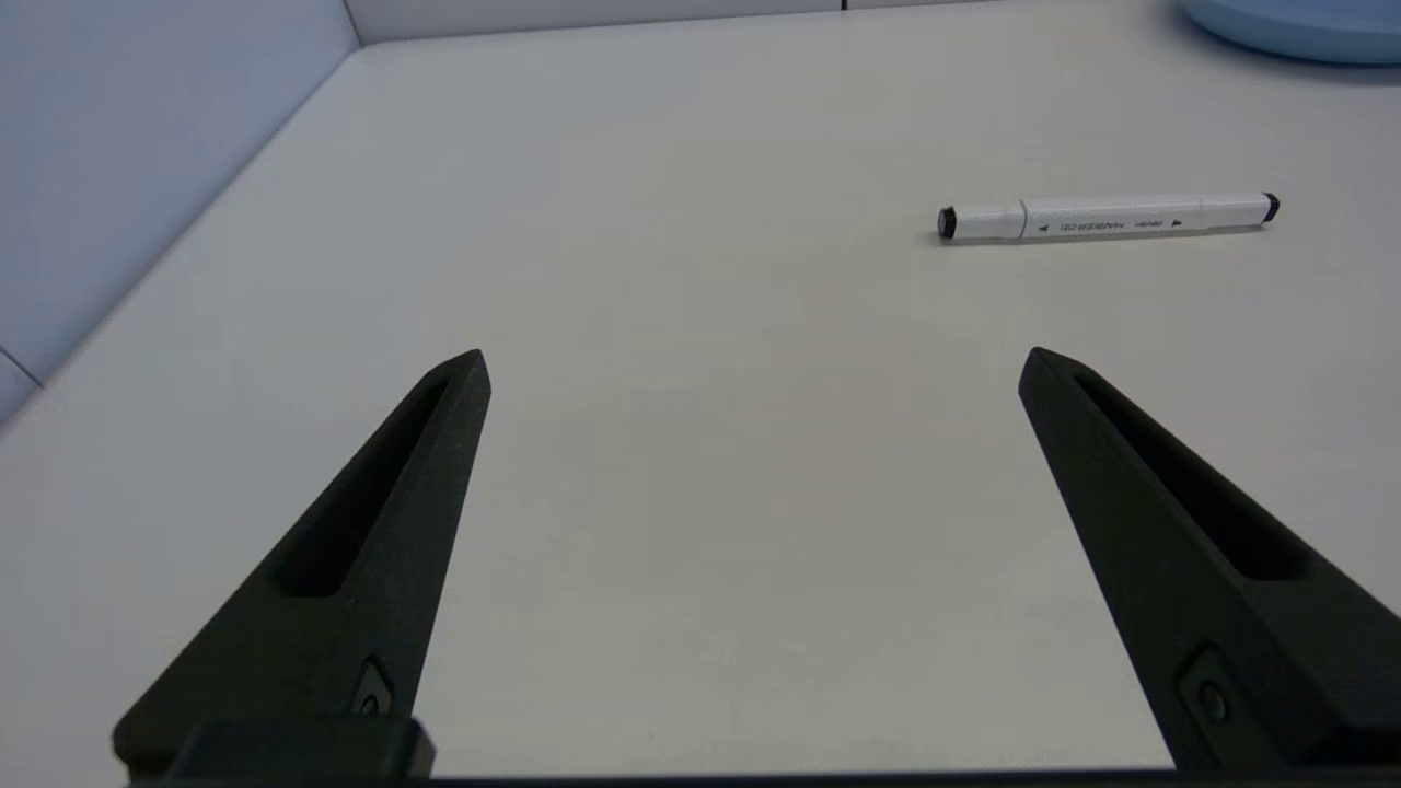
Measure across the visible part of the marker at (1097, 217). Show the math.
Physical size ≈ 15.5 cm
Endpoints: (937, 225), (1279, 209)
Size in the image = √((1279 − 937)² + (225 − 209)²) = 342 px
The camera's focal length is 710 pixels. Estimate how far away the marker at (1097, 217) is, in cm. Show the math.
Distance from the camera = focal length × physical size / size in the image = 710 × 15.5 / 342 = 32.2 cm
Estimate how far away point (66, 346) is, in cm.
32.6
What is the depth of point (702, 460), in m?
0.252
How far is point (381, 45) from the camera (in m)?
0.609
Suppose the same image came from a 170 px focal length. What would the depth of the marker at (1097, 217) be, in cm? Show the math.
Distance from the camera = focal length × physical size / size in the image = 170 × 15.5 / 342 = 7.7 cm
